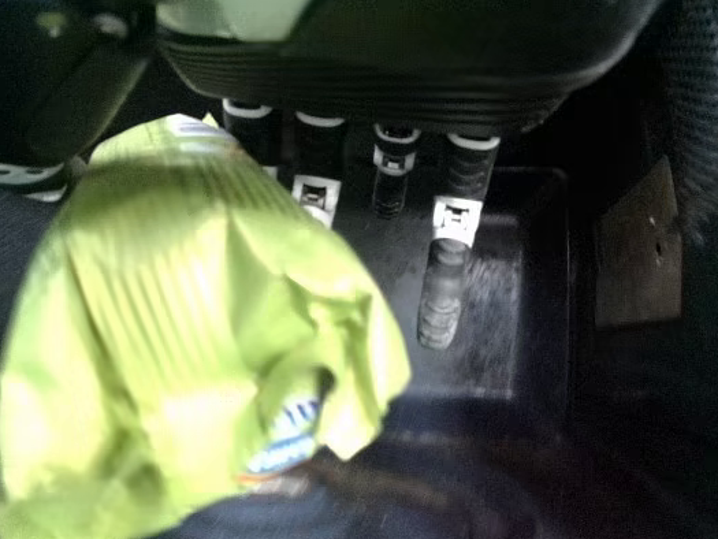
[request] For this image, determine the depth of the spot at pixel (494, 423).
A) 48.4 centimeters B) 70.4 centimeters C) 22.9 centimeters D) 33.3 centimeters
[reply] D
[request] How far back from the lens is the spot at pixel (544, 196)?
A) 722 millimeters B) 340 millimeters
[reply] B
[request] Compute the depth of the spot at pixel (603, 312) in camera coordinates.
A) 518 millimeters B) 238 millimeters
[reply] B
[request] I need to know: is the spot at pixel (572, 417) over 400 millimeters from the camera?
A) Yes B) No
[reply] B
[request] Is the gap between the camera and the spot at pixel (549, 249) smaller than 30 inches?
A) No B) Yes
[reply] B
